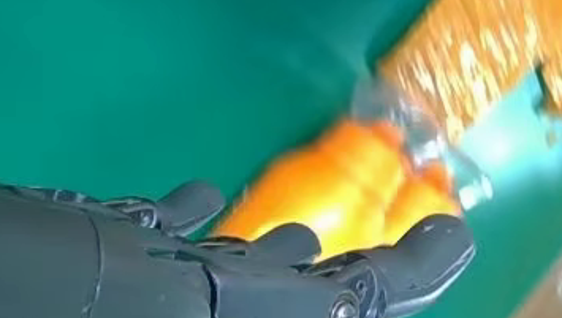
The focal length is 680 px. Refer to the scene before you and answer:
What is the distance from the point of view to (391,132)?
38.2 centimetres

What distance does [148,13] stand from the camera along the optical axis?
11.81 inches

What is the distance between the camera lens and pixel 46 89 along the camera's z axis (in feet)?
0.950

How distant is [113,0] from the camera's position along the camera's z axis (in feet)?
0.943

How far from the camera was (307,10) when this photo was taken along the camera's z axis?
356 mm

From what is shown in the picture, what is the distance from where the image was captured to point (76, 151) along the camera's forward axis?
31.4 cm

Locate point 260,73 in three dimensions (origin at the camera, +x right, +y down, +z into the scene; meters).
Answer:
(-0.011, -0.046, 0.358)

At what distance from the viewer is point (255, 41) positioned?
34.6 cm

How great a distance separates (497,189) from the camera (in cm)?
59.5

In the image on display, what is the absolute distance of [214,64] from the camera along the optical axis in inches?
13.26

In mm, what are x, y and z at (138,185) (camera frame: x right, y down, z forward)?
(-71, 13, 346)
